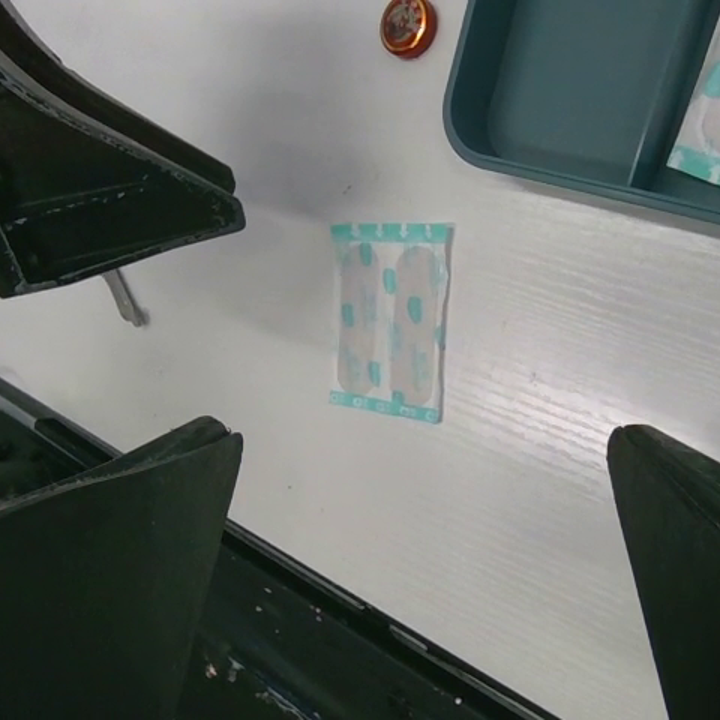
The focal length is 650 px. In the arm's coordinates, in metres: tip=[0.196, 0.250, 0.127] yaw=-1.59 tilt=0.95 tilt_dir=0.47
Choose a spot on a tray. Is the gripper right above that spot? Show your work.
Tray: pixel (576, 68)
Where the gripper would land: (596, 385)
Error right in the image ≈ -0.009 m
Error up in the image ≈ 0.121 m
Image right, in the arm's axes = (cos(yaw), sin(yaw)) = (cos(-1.59), sin(-1.59)) = (-0.019, -1.000)
Image up, in the arm's axes = (-sin(yaw), cos(yaw)) = (1.000, -0.019)
Move = error right × image right + error up × image up = -0.009 × (-0.019, -1.000) + 0.121 × (1.000, -0.019) = (0.121, 0.007) m
New position = tip + move = (0.196, 0.250) + (0.121, 0.007) = (0.317, 0.257) m
Length of the move = √(0.121² + 0.007²) = 0.121 m
Lined up (within 0.02 m)? 0.121 ≥ 0.02, so no
